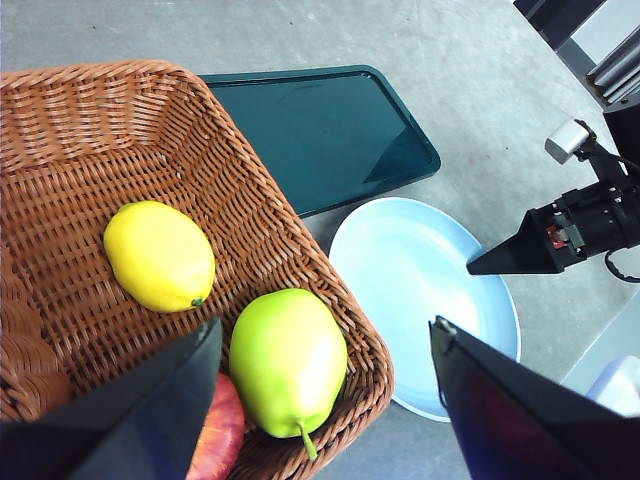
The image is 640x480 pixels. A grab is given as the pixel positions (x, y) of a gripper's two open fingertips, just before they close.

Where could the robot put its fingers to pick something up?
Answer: [[101, 310], [204, 226]]

